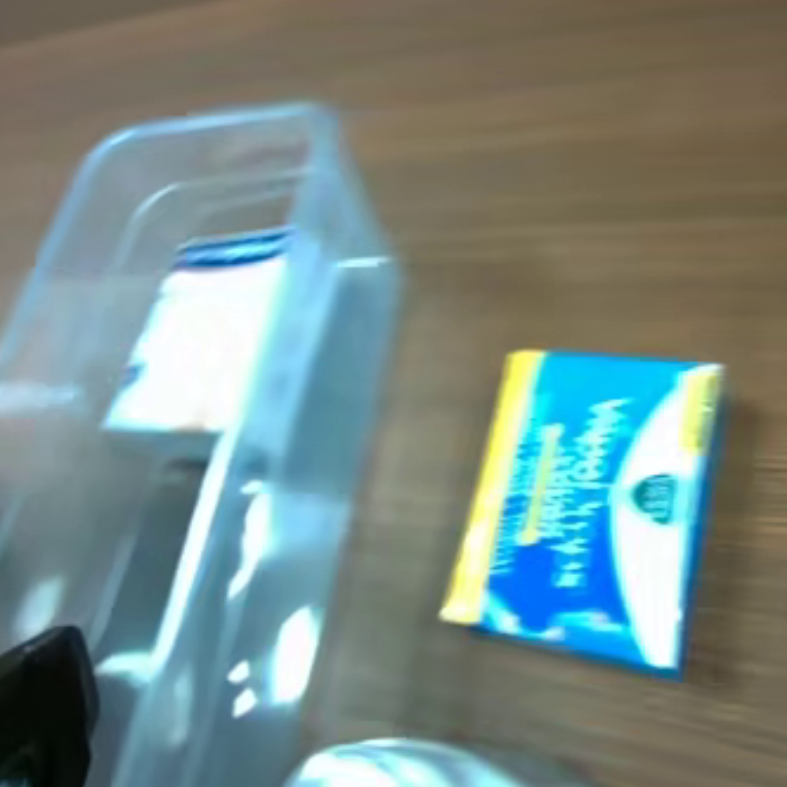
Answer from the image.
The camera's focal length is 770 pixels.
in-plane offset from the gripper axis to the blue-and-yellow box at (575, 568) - right: 32 millimetres, down: 97 millimetres
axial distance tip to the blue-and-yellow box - 145 millimetres
